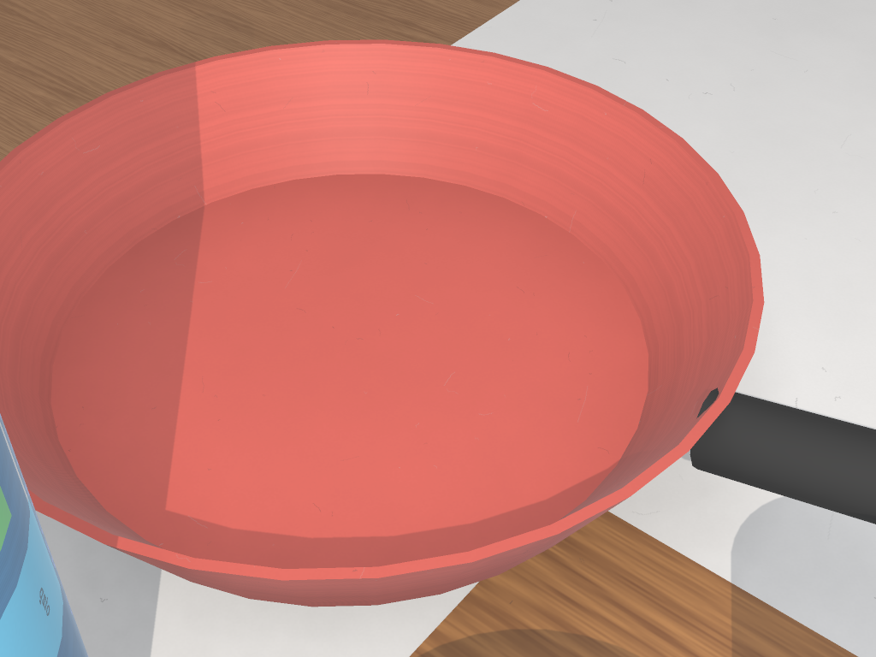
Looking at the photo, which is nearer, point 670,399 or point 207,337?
point 670,399

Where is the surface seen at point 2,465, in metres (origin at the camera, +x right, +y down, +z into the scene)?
(-0.069, 0.022, 0.187)

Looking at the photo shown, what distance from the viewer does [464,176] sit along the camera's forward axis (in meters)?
0.433

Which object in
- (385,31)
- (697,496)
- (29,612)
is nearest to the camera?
(29,612)

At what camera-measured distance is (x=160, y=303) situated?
15.14 inches

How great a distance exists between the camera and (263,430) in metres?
0.343

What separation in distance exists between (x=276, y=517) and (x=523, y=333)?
10.3 centimetres

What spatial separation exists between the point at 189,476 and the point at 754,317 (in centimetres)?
16.2

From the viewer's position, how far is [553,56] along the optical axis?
51.4 cm

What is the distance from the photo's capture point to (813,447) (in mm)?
280

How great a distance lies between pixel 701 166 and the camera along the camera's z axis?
371mm

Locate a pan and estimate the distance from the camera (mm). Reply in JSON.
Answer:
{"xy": [379, 321], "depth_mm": 378}

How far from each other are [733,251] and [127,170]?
207 millimetres

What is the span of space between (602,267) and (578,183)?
33 millimetres

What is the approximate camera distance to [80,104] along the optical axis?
1.736 meters

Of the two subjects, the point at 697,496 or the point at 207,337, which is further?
the point at 207,337

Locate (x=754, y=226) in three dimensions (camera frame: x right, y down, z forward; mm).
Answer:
(114, -37, 423)

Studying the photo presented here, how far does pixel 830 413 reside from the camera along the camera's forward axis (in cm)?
35.4
